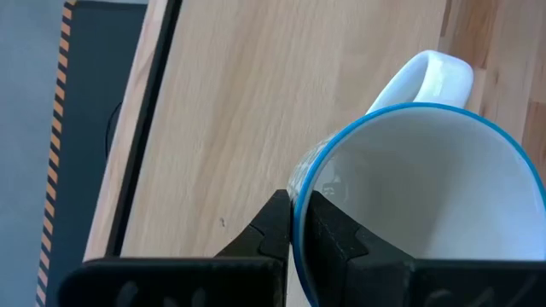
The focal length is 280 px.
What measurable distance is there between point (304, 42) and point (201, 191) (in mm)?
132

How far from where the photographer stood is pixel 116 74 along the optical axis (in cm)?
104.4

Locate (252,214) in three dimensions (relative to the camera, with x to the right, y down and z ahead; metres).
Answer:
(-0.016, 0.041, 0.196)

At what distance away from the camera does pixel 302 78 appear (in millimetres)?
203

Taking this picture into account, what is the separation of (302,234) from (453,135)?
0.070m

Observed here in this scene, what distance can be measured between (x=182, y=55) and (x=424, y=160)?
0.567ft

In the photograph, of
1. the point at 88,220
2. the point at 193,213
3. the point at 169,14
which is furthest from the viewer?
the point at 88,220

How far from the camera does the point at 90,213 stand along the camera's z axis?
101.5 cm

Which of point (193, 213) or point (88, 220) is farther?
point (88, 220)

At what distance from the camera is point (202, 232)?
0.194 metres

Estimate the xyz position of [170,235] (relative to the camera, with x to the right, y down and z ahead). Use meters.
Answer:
(-0.074, 0.056, 0.193)

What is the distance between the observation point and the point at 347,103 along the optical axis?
0.666ft

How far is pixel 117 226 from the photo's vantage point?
0.213m

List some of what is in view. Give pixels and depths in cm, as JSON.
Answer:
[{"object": "blue-rimmed white mug", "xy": [419, 205], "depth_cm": 12.4}]

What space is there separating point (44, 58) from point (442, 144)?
4.558 feet

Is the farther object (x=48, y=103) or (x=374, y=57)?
(x=48, y=103)

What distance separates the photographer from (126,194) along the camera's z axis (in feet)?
0.698

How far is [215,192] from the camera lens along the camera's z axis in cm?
19.6
